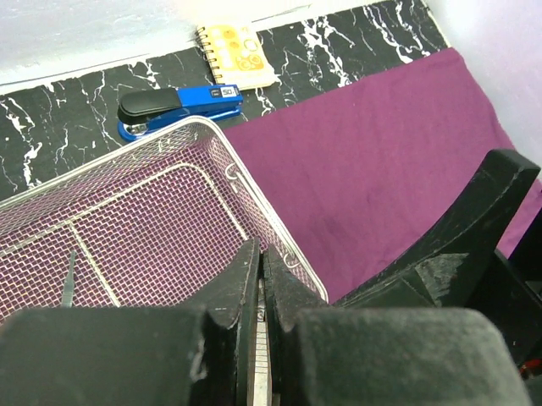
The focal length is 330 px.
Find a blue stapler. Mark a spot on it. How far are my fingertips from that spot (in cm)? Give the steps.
Where the fingertips would meet: pixel (260, 247), depth ≈ 14.9 cm
Blue stapler: pixel (146, 110), depth ≈ 34.9 cm
Ahead = object depth - fingertip depth = 34.9 - 14.9 = 20.0 cm
Right of the fingertips ≈ -12.4 cm
Down from the fingertips ≈ -11.9 cm
Distance = sqrt(ahead^2 + right^2 + down^2) = sqrt(20.0^2 + (-12.4)^2 + (-11.9)^2) = 26.4 cm
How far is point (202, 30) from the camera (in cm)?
44.1
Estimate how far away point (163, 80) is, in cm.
42.2
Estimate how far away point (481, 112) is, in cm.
56.2
